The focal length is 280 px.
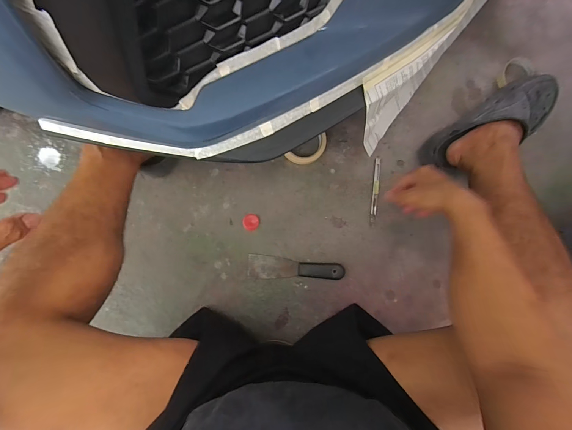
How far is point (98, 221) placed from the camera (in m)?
0.41

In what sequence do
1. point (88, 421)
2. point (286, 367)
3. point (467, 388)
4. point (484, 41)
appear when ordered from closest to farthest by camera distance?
point (88, 421), point (467, 388), point (286, 367), point (484, 41)

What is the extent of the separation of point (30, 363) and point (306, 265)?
43.1cm

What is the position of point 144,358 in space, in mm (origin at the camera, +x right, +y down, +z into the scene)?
(-190, 192, 371)

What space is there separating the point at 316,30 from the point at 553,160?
0.71 metres

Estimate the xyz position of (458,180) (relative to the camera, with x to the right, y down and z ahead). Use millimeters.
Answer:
(357, -72, 574)

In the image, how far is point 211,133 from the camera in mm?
360

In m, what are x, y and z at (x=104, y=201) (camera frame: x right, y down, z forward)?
(-0.283, -0.022, 0.432)

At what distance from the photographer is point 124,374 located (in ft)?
1.14

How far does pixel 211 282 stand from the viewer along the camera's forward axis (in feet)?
1.89

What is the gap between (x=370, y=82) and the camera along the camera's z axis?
1.355ft

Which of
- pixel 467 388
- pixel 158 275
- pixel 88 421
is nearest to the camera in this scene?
pixel 88 421

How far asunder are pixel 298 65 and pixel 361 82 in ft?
0.35

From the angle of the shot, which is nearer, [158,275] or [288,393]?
[288,393]

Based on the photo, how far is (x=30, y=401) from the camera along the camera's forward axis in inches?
11.54

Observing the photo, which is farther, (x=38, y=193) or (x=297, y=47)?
(x=38, y=193)

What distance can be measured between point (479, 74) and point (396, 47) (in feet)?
1.26

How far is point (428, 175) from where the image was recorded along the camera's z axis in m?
0.44

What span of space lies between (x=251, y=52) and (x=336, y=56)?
0.11m

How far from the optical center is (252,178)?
59.5cm

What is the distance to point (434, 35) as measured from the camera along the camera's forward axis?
1.381 feet

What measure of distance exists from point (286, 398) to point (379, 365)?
16.1cm
